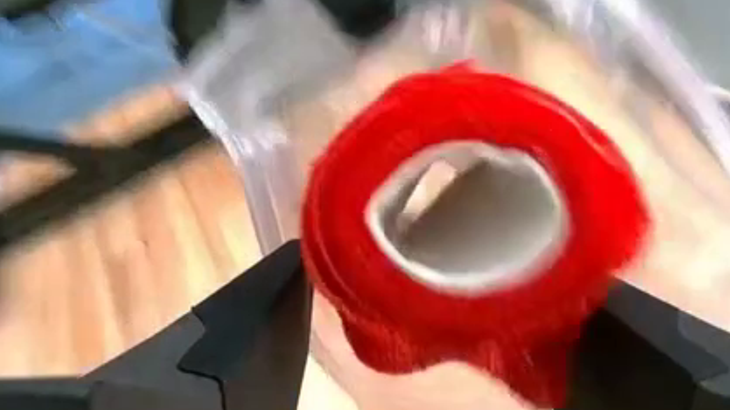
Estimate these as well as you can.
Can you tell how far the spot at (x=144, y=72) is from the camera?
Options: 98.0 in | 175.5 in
98.0 in
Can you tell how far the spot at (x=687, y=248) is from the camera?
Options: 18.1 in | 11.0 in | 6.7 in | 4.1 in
18.1 in
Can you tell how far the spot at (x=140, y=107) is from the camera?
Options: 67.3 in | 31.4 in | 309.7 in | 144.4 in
31.4 in
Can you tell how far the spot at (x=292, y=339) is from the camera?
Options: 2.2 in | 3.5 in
3.5 in
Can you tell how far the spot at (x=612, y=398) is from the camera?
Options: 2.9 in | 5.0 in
2.9 in
